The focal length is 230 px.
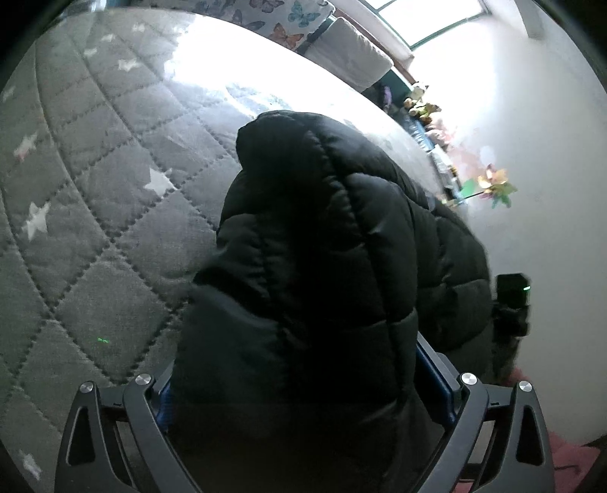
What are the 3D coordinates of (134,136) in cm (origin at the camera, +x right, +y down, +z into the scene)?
(-18.7, -14.0, 18.3)

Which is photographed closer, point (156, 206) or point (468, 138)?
point (156, 206)

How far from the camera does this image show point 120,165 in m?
0.170

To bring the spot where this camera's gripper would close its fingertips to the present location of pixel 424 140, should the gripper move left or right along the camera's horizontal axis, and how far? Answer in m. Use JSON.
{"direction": "right", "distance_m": 1.146}

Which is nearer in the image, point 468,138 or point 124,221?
point 124,221

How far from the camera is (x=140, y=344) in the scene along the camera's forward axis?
15.1 cm

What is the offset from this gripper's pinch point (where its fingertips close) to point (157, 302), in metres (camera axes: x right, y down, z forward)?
(-0.123, 0.000, 0.040)

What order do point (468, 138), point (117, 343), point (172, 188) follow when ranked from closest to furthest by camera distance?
point (117, 343)
point (172, 188)
point (468, 138)

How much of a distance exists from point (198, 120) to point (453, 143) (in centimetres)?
232.8

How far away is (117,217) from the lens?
163 mm

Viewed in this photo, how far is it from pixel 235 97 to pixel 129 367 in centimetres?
37.6

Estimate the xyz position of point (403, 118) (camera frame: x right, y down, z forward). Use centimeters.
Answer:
(105.7, -148.2, 191.5)

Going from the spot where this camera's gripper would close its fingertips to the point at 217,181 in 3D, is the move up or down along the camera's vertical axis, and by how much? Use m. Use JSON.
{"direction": "up", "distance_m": 0.125}

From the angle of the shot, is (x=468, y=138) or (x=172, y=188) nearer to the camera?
(x=172, y=188)

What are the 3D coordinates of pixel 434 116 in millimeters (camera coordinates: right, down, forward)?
(1407, -1527, 1795)

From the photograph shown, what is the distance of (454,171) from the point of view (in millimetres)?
1504

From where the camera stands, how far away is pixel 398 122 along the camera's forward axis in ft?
6.437

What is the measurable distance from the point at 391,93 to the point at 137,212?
2.581 m

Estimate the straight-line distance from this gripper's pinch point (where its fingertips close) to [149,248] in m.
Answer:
0.151

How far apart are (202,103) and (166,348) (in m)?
0.308

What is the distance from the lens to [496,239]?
4.300 ft

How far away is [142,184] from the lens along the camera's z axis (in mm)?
183

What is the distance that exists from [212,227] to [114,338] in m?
0.143

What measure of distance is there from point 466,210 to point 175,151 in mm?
2011

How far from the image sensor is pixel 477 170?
4.845 feet

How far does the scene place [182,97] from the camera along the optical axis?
231 mm

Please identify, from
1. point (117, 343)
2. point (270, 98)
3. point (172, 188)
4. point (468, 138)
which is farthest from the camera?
point (468, 138)
